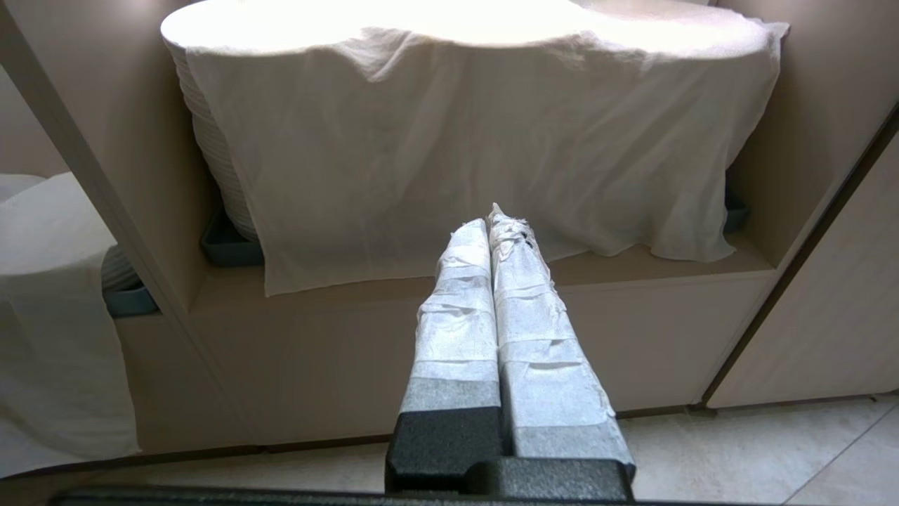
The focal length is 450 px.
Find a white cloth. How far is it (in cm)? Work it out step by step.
Pixel: (67, 408)
Opposite edges: (37, 184), (69, 462)
Size in the image = √((69 − 37)² + (462 − 184)²) = 280 px
Actual size ≈ 42.6 cm
Distance = focal length × actual size / size in the image = 450 × 42.6 / 280 = 68.5 cm
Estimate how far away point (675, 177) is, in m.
0.609
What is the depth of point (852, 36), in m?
0.510
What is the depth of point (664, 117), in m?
0.569
